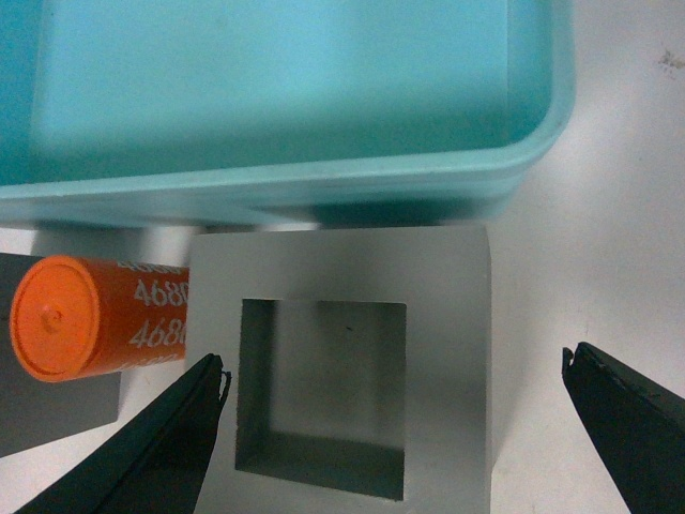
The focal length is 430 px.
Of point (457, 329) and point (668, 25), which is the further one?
point (668, 25)

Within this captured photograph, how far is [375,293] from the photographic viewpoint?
116mm

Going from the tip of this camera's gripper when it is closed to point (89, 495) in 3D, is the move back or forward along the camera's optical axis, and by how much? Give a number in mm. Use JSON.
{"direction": "back", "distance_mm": 39}

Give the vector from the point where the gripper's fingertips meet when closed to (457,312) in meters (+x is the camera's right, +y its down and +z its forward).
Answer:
(0.022, -0.010, 0.010)

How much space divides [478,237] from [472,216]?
0.070 m

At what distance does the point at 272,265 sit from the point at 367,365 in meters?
0.042

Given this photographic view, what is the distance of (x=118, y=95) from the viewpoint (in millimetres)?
260

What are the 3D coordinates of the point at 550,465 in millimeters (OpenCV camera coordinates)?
(83, 81, 169)

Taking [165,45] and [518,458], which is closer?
[518,458]

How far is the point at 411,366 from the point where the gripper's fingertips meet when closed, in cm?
1.5

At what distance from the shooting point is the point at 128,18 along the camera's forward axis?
267 mm

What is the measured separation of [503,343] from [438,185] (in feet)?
0.325

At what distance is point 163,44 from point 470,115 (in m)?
0.189

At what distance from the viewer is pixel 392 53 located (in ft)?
0.667

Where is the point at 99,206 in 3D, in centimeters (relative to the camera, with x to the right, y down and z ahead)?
(-8.8, -2.0, 15.3)

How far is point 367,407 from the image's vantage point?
0.128 metres

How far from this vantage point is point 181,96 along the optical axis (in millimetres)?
244

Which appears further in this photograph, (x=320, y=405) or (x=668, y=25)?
(x=668, y=25)

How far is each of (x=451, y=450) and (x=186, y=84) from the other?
23.5 centimetres

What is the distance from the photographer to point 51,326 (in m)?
0.156

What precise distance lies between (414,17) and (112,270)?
17.5 centimetres

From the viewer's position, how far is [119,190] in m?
0.122

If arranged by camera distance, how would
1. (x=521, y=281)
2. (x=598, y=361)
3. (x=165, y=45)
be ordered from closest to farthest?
(x=598, y=361), (x=521, y=281), (x=165, y=45)

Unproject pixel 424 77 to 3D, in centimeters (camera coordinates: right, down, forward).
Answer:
(3.7, -8.5, 19.6)

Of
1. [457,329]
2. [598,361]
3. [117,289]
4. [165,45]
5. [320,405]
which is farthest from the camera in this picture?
[165,45]

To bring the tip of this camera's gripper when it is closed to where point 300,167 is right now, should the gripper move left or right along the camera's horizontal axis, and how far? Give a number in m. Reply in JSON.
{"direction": "left", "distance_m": 0.018}

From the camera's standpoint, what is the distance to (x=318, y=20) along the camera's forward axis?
21.9cm
